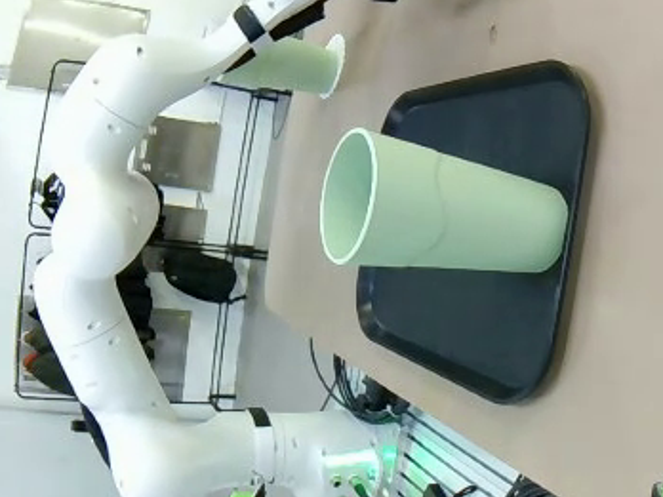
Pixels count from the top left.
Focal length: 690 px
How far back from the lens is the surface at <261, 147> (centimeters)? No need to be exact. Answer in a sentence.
Measured from the camera, the surface at <261, 147> is 426cm away.

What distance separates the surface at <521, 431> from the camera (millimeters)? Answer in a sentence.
Measured from the camera, the surface at <521, 431> is 487mm away.

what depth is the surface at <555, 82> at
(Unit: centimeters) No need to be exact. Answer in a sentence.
The surface at <555, 82> appears at a camera distance of 50cm.

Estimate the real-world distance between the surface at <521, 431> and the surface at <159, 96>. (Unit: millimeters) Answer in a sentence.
The segment joining the surface at <521, 431> and the surface at <159, 96> has a length of 528mm.

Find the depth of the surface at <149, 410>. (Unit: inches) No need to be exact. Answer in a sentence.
In camera coordinates, the surface at <149, 410> has a depth of 35in.

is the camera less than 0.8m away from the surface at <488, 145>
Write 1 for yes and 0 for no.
1

